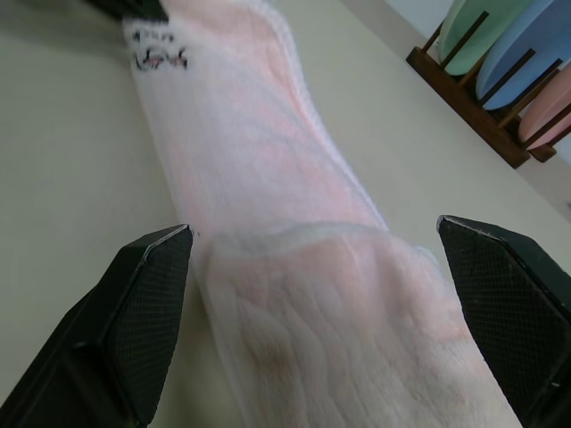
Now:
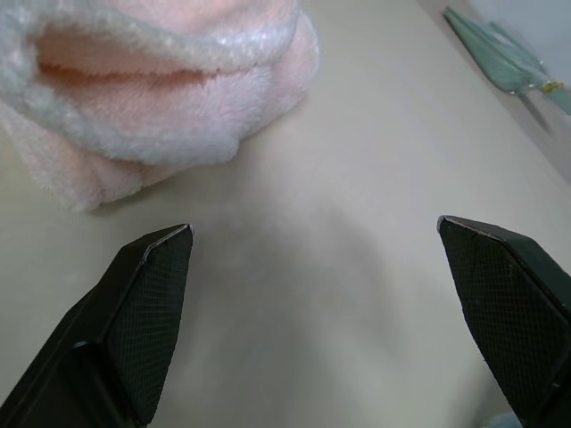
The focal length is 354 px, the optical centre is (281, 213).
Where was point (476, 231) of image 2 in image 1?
on the gripper
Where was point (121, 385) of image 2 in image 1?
on the gripper
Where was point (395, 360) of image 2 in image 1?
out of view
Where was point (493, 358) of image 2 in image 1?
on the gripper
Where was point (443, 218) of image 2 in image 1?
on the gripper
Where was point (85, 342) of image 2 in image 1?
on the gripper
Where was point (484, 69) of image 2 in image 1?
out of view
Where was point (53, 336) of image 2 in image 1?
on the gripper
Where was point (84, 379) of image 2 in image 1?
on the gripper
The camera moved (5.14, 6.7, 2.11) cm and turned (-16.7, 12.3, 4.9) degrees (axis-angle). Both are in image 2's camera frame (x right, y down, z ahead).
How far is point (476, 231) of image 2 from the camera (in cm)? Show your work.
Match in image 1: it moves with the camera, so can't triangulate
Estimated depth ≈ 8.3 cm
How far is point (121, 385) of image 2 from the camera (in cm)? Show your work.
Match in image 1: it moves with the camera, so can't triangulate
Estimated depth ≈ 6.0 cm
